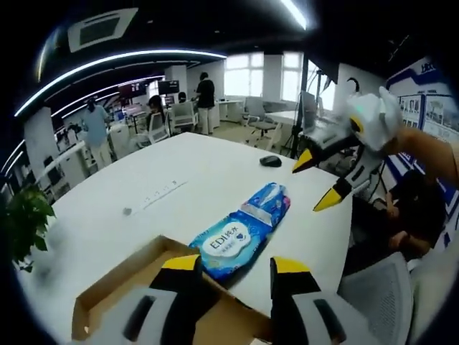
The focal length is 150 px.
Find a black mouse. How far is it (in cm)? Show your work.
Position in the image: (270, 161)
Edge pixels: (259, 161), (281, 161)
Apparent size = 281 - 259 = 22 px
Physical size ≈ 9.8 cm
Distance = focal length * physical size / apparent size = 150 * 9.8 / 22 = 66.8 cm
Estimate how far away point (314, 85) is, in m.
2.402
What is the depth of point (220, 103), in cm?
372.2
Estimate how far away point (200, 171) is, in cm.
60.5
